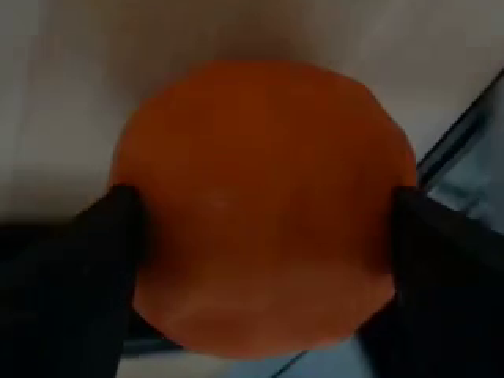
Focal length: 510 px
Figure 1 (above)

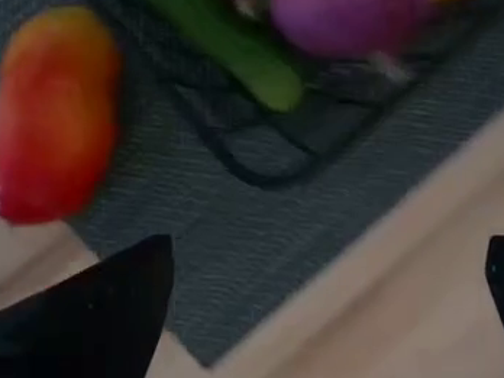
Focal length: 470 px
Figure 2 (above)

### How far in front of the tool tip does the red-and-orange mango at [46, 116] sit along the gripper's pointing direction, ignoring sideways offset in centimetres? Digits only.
13.5

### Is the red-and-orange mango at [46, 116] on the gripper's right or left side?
left

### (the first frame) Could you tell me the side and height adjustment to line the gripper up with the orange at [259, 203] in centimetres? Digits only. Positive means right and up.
[-0.2, 0.8]

